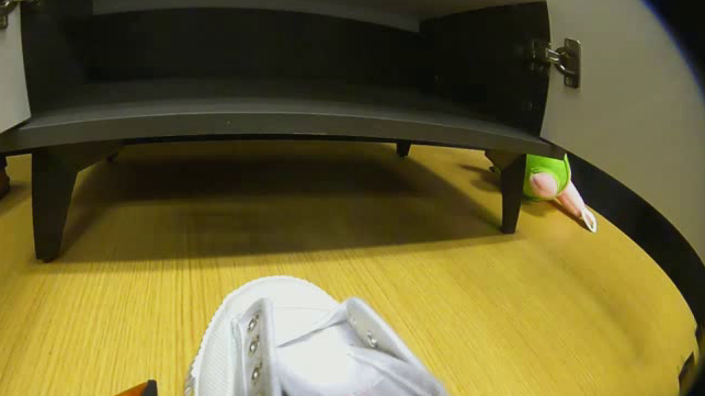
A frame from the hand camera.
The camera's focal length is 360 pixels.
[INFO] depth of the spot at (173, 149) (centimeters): 44
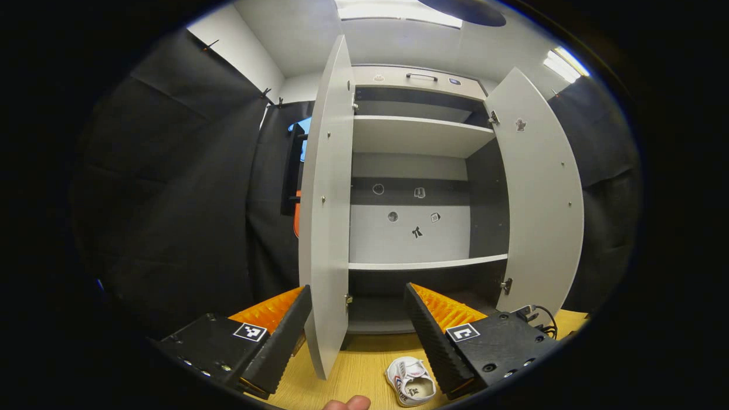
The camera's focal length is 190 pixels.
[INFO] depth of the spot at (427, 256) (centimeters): 67
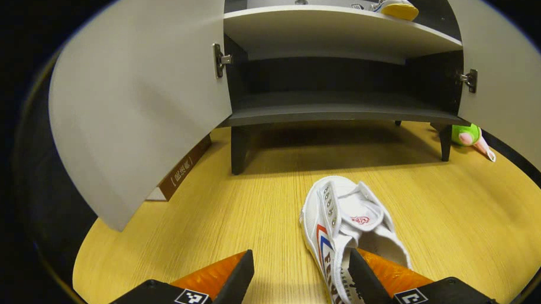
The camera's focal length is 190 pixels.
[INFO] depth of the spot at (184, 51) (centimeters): 16
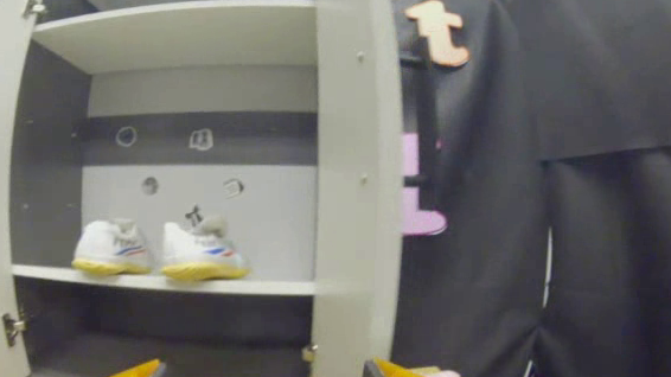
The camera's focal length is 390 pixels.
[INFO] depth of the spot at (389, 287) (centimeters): 21
